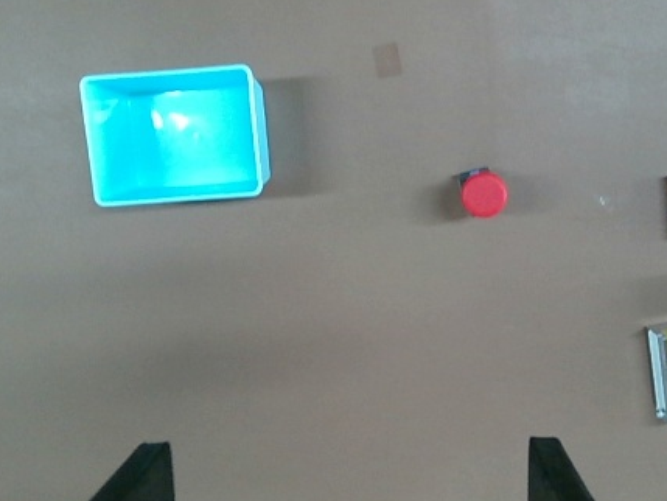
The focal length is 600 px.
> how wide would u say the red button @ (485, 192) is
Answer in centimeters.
About 3.8 cm
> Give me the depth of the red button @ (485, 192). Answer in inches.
About 19.9 in
